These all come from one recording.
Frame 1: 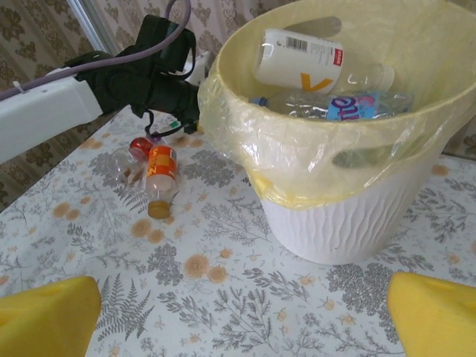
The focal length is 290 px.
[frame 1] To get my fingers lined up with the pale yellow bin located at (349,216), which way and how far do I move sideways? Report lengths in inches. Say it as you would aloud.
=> Five inches to the right
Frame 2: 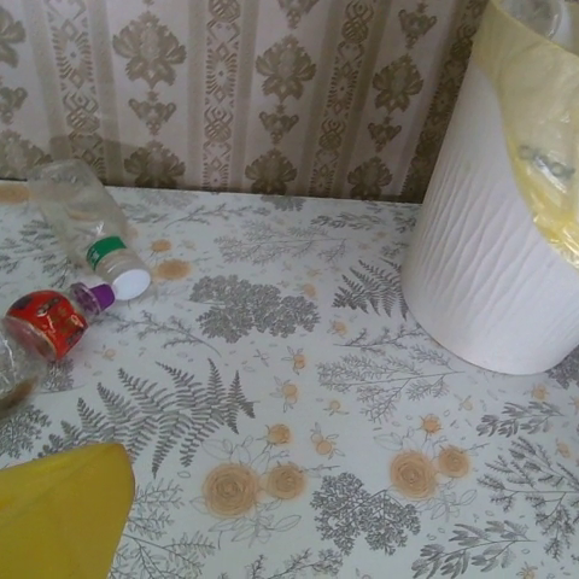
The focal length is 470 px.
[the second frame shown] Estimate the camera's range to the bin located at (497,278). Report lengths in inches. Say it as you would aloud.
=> Sixteen inches
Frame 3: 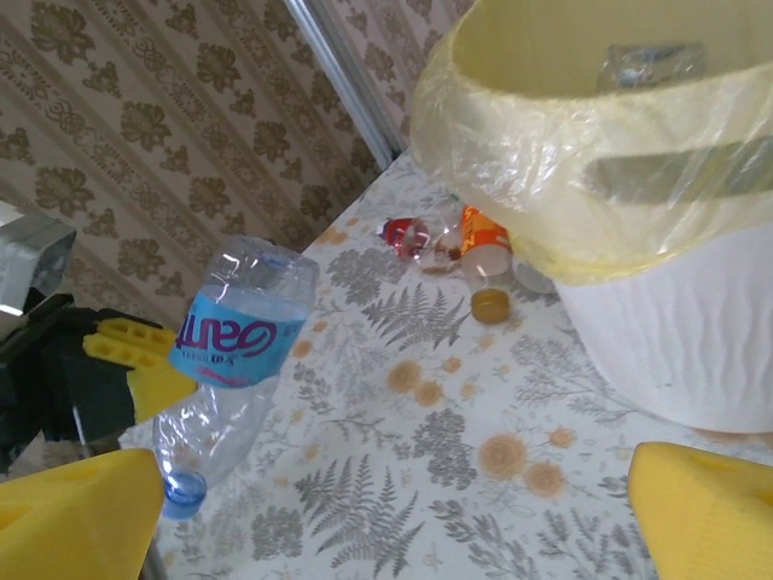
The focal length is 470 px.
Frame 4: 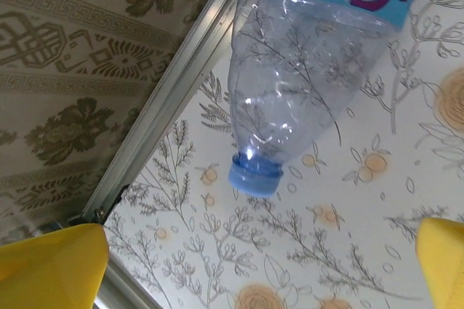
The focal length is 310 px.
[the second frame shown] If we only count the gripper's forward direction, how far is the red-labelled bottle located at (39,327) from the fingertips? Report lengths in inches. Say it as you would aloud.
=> Nine inches
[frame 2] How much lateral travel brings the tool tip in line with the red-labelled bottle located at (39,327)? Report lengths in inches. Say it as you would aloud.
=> Ten inches to the left
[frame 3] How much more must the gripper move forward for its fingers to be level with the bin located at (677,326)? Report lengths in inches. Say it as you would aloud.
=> Six inches
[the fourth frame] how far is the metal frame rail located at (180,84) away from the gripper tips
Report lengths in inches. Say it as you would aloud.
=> Seven inches
